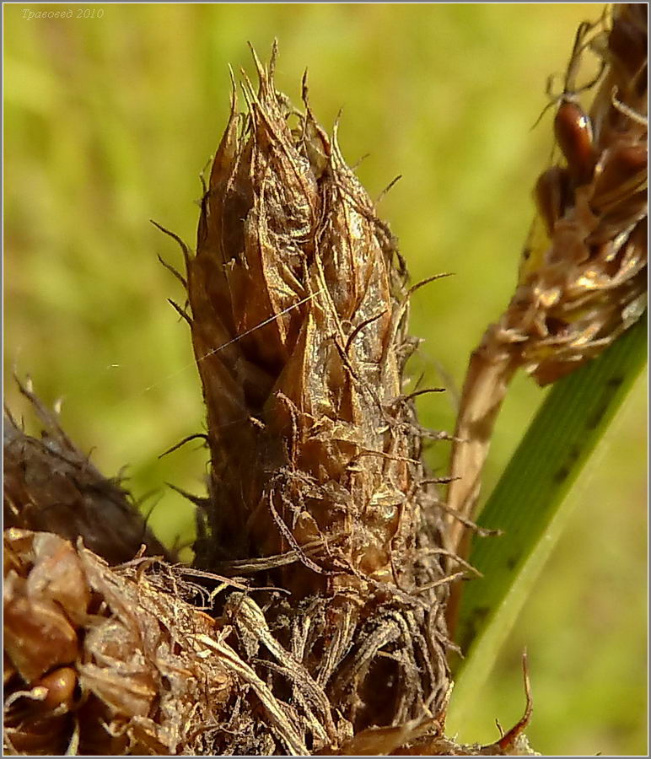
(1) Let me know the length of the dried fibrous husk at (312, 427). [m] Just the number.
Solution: 0.017
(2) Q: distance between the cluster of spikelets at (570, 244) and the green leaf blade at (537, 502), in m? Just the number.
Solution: 0.008
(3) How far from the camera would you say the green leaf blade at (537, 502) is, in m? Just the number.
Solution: 0.037
